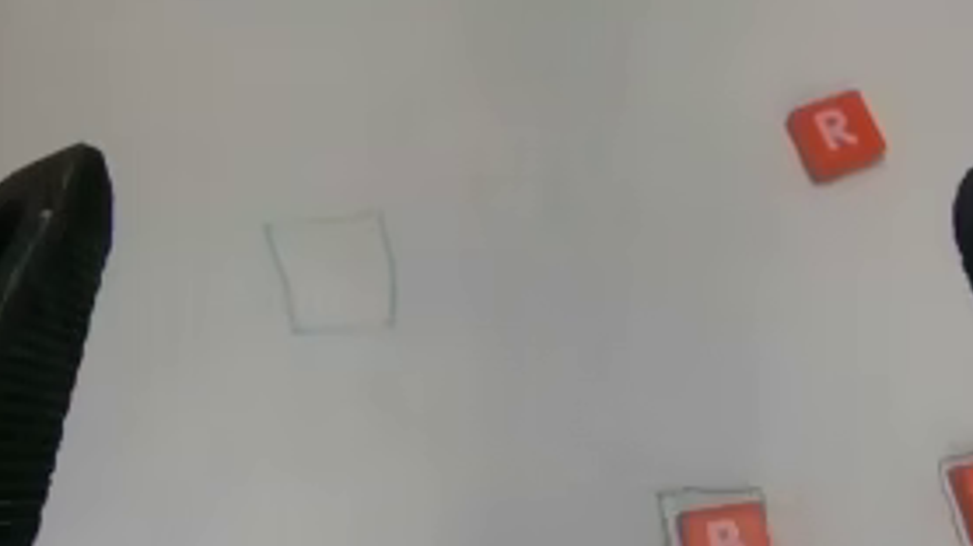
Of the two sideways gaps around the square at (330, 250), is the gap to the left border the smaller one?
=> yes
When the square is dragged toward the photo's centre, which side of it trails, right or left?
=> left
